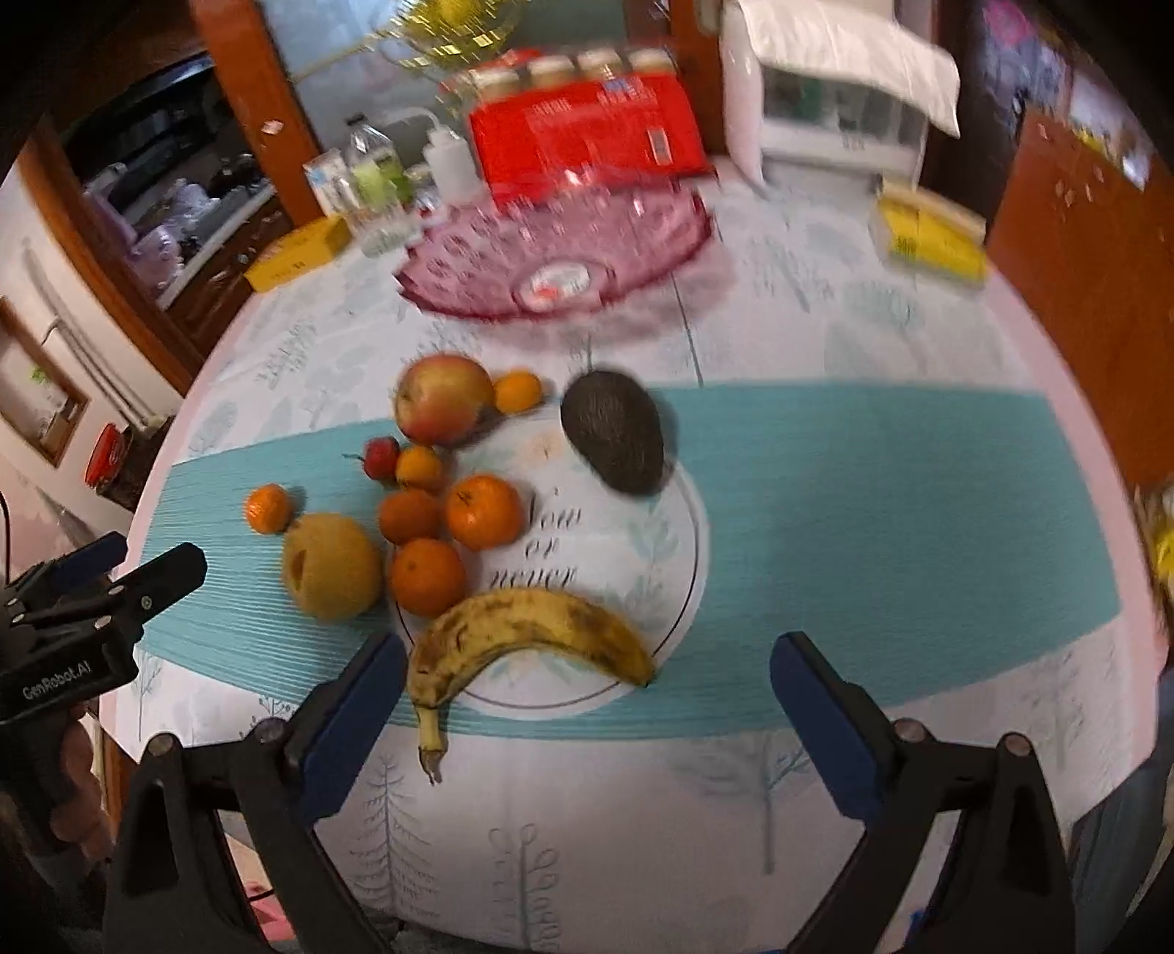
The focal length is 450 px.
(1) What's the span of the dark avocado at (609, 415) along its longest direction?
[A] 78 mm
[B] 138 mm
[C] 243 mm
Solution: [A] 78 mm
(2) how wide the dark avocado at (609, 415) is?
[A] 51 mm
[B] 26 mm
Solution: [A] 51 mm
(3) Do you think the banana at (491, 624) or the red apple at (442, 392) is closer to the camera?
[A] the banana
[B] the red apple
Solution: [A] the banana
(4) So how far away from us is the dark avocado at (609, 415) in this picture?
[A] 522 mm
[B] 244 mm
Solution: [B] 244 mm
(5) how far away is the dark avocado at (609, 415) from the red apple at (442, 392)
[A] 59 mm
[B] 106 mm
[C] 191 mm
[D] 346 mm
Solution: [B] 106 mm
